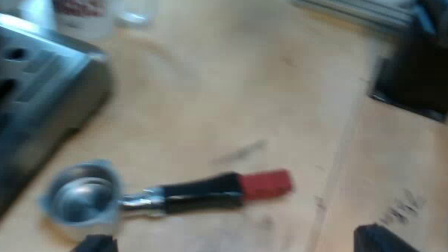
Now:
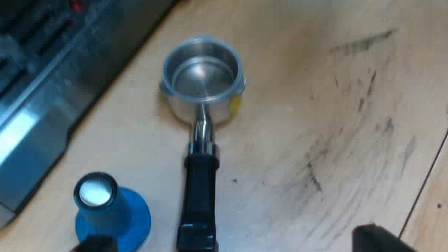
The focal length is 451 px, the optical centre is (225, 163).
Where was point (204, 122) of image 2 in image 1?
hidden
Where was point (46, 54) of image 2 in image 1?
out of view
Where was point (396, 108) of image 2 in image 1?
[272, 206]
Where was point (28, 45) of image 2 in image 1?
out of view
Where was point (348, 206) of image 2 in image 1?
out of view
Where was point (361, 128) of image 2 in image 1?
[243, 228]
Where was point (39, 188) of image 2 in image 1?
out of view
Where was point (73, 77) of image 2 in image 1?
out of view
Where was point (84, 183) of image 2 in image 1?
out of view
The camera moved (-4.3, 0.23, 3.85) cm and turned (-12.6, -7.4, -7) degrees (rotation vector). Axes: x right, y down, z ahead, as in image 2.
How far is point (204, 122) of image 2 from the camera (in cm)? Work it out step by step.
In image 1: hidden, so can't triangulate
Depth ≈ 33.9 cm
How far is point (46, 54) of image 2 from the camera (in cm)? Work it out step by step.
In image 1: out of view, so can't triangulate
Depth ≈ 30.9 cm
